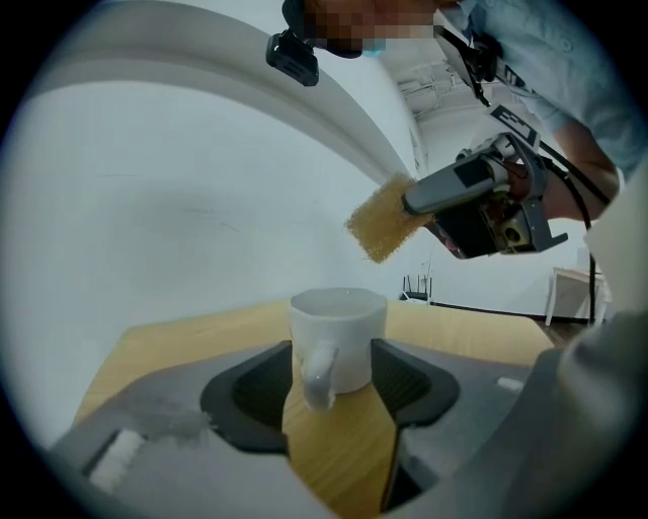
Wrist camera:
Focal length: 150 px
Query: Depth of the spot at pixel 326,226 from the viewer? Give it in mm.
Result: I'd say 576 millimeters.
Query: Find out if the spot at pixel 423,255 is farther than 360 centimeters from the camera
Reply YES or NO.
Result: NO
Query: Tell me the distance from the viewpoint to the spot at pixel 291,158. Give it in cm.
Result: 43.7 centimeters.
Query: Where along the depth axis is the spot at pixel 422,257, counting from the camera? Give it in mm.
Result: Close to 1826 millimeters.
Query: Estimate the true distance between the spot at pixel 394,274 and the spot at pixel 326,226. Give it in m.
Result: About 0.913 meters, straight-line.
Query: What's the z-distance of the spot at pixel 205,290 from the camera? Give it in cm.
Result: 28.5 centimeters or so.
